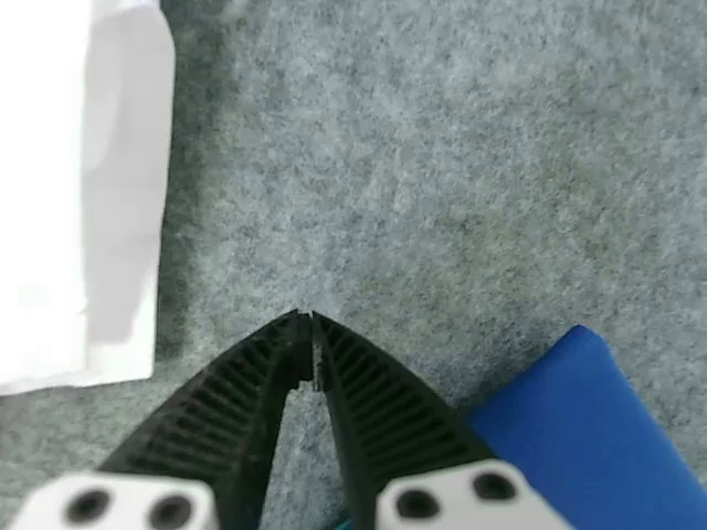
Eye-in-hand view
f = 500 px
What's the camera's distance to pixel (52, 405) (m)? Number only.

0.141

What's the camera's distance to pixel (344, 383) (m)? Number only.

0.104

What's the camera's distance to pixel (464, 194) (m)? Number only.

0.141

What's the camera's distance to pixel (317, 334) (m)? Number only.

0.122

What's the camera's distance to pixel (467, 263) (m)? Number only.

0.147

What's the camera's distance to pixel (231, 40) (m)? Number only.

0.124

